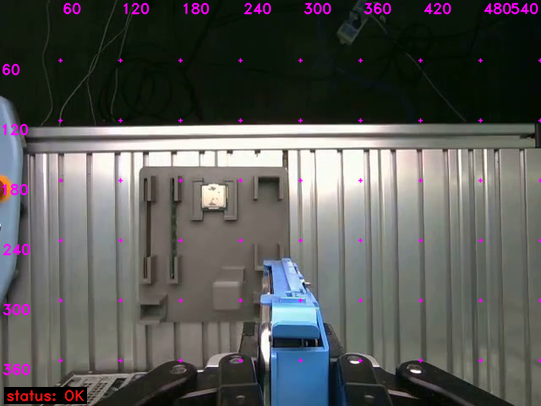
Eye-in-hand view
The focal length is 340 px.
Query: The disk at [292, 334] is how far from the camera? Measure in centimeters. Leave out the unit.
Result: 12.5
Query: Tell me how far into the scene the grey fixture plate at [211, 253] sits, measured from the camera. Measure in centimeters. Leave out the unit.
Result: 47.0
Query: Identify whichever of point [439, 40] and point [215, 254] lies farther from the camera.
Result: point [439, 40]
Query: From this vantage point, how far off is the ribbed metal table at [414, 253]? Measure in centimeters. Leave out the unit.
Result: 49.0
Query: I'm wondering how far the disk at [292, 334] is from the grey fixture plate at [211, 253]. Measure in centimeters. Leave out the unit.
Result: 35.7
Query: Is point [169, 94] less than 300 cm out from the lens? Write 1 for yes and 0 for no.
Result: 1
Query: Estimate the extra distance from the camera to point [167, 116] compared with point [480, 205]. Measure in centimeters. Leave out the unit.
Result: 81.0
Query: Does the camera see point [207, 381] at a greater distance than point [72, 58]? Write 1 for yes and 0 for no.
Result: 0
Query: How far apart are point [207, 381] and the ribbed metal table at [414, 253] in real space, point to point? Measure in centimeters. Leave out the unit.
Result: 44.9
